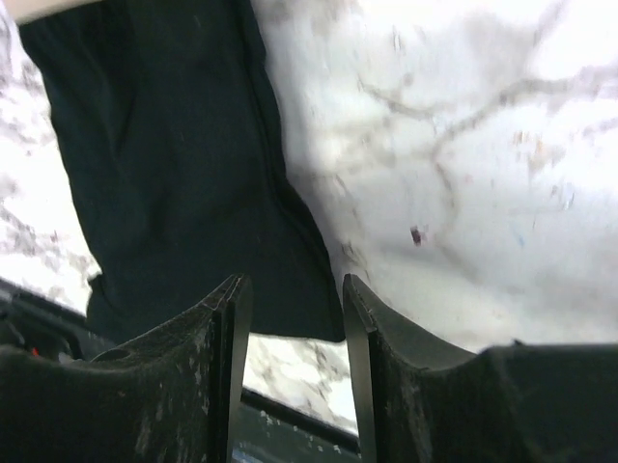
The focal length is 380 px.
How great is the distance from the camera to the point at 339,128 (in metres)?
0.155

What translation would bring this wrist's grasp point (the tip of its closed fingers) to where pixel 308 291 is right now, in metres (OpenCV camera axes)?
(0.004, 0.009, 0.040)

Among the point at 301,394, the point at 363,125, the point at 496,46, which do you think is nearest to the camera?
the point at 496,46

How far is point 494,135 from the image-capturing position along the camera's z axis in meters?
0.130

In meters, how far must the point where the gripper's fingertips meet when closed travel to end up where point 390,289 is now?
0.050

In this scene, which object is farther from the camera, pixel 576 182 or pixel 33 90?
pixel 33 90

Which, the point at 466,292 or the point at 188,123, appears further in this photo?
the point at 188,123

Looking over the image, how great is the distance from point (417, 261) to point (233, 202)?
0.092m

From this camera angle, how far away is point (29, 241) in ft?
1.071

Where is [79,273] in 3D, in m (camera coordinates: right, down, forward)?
(-0.190, 0.032, 0.307)

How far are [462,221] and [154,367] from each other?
0.123m

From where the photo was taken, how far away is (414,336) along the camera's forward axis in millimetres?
84

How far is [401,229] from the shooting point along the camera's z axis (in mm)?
161

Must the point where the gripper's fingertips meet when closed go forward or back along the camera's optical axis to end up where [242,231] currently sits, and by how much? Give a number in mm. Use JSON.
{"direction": "forward", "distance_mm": 45}

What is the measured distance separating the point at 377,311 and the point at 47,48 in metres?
0.224

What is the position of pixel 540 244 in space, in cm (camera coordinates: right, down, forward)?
(8.4, 0.4, 13.7)

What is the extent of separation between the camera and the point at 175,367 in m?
0.070

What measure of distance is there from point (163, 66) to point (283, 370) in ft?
0.595

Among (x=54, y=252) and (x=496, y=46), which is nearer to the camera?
(x=496, y=46)

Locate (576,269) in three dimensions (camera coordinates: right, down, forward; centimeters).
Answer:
(9.6, 1.3, 13.5)

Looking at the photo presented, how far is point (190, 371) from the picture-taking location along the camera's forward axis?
0.254ft

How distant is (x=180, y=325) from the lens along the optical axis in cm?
9.3

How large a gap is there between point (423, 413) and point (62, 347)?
1.377 feet

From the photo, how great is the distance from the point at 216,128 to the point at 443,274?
120 millimetres

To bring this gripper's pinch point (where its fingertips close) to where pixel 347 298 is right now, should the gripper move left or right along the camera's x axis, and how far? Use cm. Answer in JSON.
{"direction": "right", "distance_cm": 1.8}

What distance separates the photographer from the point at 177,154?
0.191 m

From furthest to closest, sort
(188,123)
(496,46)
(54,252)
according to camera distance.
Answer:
(54,252) → (188,123) → (496,46)
